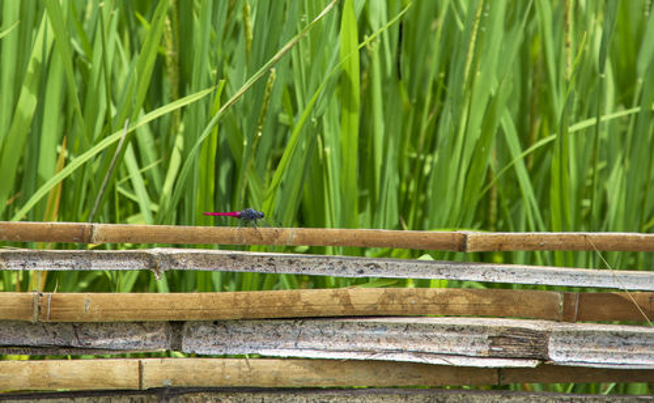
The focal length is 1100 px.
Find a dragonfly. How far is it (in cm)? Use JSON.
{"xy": [242, 215], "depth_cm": 76.7}
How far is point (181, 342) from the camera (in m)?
0.71
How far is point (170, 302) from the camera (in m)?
0.69
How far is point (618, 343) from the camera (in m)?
0.70
